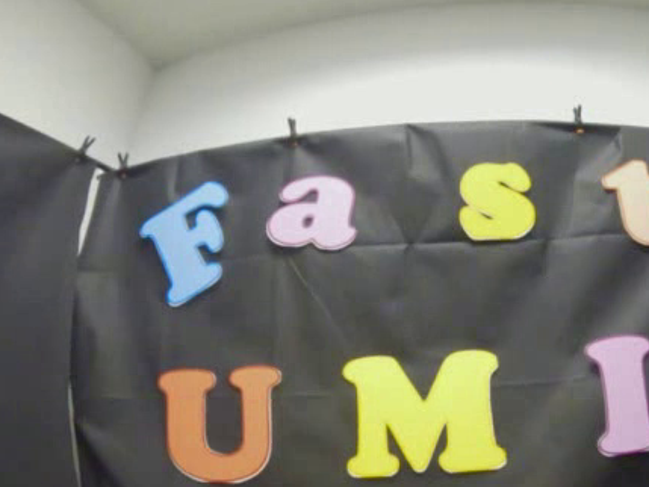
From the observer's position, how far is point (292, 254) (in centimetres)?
126.2

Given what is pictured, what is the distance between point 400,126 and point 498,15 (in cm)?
103.0

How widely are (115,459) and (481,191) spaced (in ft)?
4.003

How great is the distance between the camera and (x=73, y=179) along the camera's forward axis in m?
1.514

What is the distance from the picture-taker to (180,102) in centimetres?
212.3

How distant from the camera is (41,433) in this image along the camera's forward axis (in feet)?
3.469

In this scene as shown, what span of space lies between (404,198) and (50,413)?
1.121 m

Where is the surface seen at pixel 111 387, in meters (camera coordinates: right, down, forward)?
(-0.593, 0.391, 1.208)

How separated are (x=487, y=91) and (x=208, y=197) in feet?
3.194

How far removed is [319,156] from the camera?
4.666ft

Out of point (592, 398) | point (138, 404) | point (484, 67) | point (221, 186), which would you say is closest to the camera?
point (592, 398)

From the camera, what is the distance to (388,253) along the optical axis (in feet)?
3.899

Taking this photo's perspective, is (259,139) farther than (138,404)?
Yes

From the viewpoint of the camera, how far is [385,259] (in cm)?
118.1

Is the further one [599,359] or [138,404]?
[138,404]

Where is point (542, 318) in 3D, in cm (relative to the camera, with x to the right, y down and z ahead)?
(47.7, 17.6, 100.7)

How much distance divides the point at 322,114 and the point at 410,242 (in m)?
0.742

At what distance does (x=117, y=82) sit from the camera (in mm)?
2318

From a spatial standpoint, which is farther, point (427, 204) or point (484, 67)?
point (484, 67)

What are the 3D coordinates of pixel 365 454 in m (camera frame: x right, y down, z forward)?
(0.074, 0.499, 0.943)

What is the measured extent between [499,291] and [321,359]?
443mm

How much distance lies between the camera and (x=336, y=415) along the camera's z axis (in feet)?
3.317

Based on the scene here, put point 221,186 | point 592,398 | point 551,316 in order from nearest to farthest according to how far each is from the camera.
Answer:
point 592,398 → point 551,316 → point 221,186
